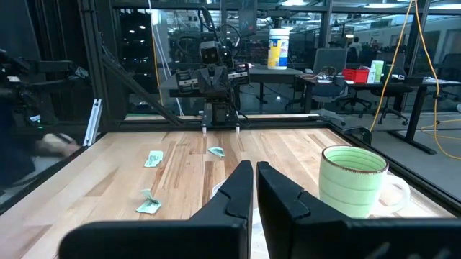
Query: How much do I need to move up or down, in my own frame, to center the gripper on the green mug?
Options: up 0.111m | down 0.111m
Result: down 0.111m
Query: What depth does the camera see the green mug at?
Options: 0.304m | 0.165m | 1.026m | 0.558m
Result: 0.304m
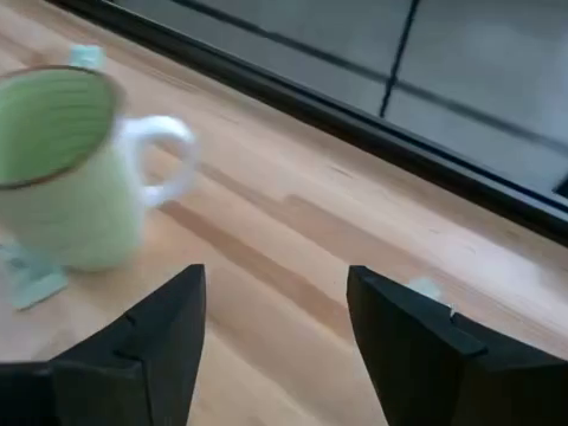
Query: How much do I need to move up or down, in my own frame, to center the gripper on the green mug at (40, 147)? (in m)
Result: Up 0.016m
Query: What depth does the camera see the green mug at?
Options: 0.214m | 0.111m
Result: 0.214m
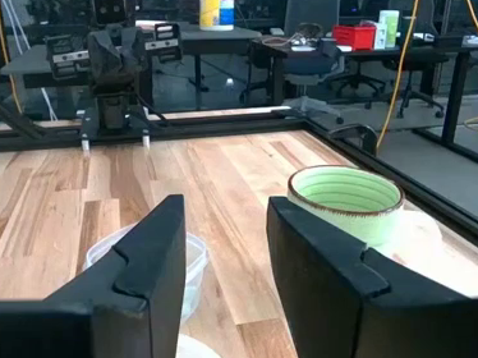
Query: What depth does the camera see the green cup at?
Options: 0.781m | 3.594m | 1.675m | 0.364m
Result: 0.364m
